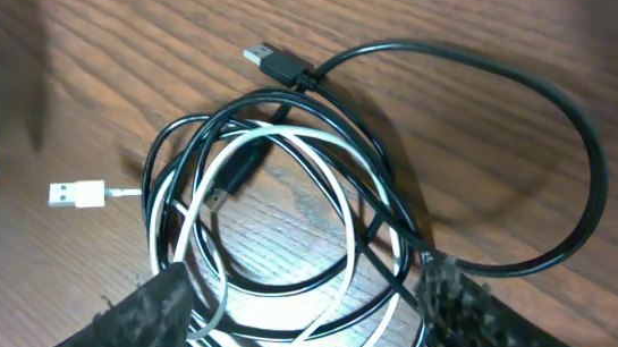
[request] If the black plug at (x=268, y=60) had been mistakenly moved to exactly where the white plug at (x=77, y=195) is, which way would it need to go back in the image, left or right?
[reply] Right.
[request] Which way does the white plug at (x=77, y=195) slide in the picture if it's pulled away from the black plug at (x=268, y=60), left or right?
[reply] Left.
